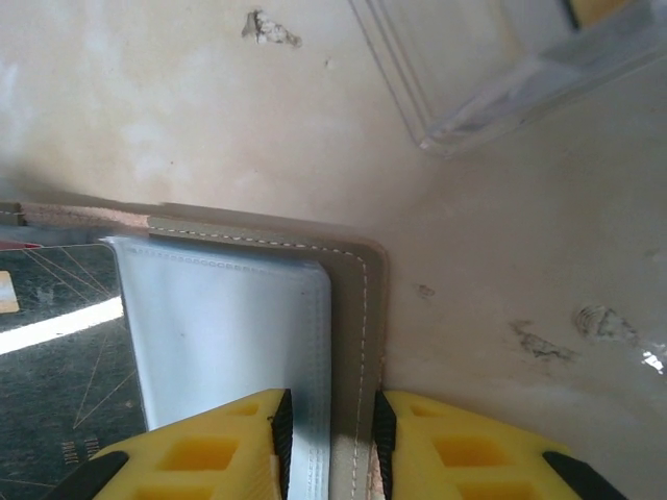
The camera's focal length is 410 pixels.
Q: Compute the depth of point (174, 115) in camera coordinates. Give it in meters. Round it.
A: 0.09
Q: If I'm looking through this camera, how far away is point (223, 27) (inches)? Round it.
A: 3
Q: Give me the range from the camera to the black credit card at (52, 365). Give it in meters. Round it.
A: 0.11
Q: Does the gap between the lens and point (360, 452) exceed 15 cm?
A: no
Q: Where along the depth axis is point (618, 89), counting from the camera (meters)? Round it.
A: 0.06
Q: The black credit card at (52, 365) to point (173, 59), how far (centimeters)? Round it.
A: 9
